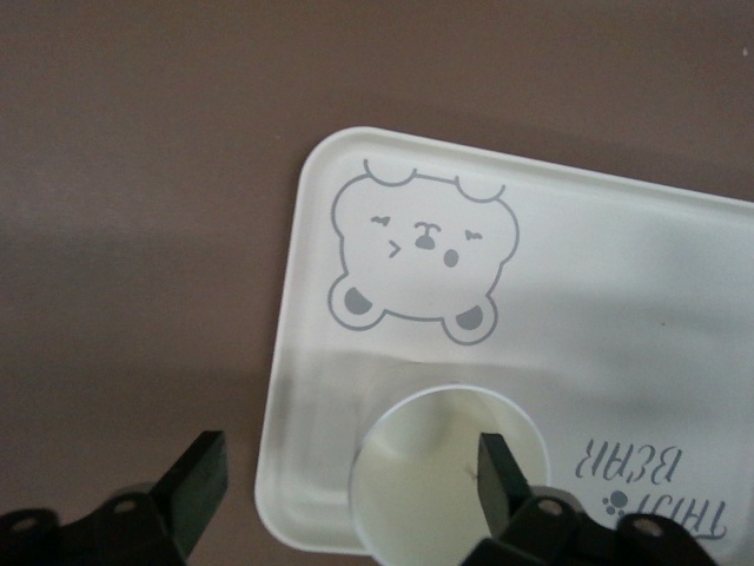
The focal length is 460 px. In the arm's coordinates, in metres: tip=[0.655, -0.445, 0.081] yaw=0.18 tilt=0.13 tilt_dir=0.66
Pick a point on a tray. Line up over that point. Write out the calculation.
Tray: at (584, 295)
Spot straight below the gripper: (343, 400)
Gap right in the picture ≈ 0.137 m
Gap up in the picture ≈ 0.053 m
Picture right, in the arm's axes = (cos(yaw), sin(yaw)) = (cos(0.18), sin(0.18)) = (0.984, 0.179)
Picture up, in the arm's axes = (-sin(yaw), cos(yaw)) = (-0.179, 0.984)
Move = gap right · picture right + gap up · picture up = 0.137 · (0.984, 0.179) + 0.053 · (-0.179, 0.984) = (0.125, 0.077) m
Goal = tip + move = (0.655, -0.445) + (0.125, 0.077) = (0.780, -0.368) m
Distance to move = √(0.125² + 0.077²) = 0.147 m
Lined up to begin with (within 0.02 m)? 0.147 ≥ 0.02, so no
